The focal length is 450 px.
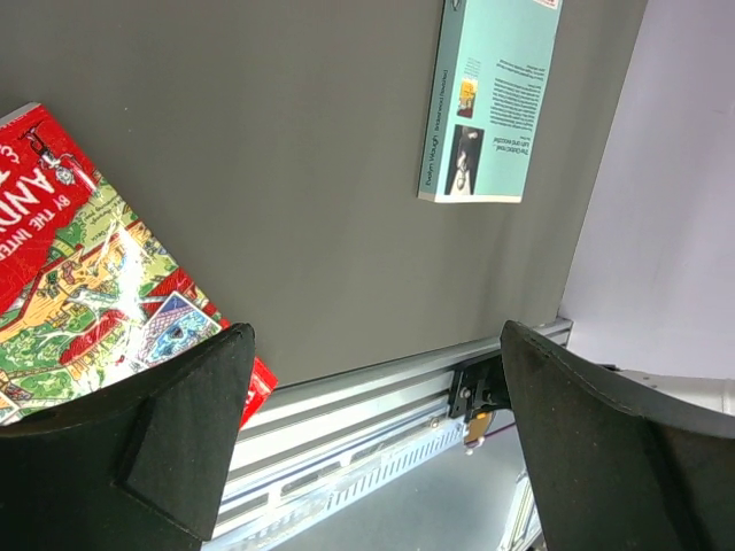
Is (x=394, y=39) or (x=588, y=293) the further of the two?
(x=588, y=293)

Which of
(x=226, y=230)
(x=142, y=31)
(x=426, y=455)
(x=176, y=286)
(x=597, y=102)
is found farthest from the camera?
(x=597, y=102)

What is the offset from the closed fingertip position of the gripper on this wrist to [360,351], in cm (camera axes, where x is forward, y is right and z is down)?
(22.7, -1.2, 4.4)

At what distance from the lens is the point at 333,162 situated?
29.5 centimetres

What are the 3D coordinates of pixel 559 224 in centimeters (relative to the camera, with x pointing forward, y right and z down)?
(63.6, 26.6, -7.4)

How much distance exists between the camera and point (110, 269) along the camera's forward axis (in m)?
0.20

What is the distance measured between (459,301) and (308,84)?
290mm

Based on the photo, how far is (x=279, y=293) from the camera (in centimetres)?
29.4

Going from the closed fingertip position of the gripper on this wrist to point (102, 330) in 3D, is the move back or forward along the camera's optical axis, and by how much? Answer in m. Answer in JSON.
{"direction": "forward", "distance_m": 0.051}

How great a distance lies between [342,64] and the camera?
0.28 m

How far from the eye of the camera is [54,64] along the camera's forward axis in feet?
0.57

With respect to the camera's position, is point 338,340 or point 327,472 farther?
point 327,472

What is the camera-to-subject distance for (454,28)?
323mm

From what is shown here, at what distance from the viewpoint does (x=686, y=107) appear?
703 millimetres

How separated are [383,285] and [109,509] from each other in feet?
1.01

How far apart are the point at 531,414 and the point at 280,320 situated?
21.0 centimetres

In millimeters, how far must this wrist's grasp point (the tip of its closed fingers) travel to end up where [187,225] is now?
138

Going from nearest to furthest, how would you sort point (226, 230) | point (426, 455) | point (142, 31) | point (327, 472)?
point (142, 31), point (226, 230), point (327, 472), point (426, 455)

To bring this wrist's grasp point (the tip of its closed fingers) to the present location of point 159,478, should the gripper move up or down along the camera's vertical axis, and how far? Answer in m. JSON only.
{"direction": "down", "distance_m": 0.020}

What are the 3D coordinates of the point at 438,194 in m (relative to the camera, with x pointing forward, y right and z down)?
(0.359, 0.052, -0.065)

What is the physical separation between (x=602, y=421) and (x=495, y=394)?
514mm

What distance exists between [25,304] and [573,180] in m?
0.64

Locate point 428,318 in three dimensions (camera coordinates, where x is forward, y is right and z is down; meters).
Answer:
(0.444, 0.055, 0.042)

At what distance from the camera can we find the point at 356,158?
0.31 m

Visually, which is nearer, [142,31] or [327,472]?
[142,31]

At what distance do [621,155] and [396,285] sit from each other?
59.4 cm

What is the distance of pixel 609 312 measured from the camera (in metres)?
0.79
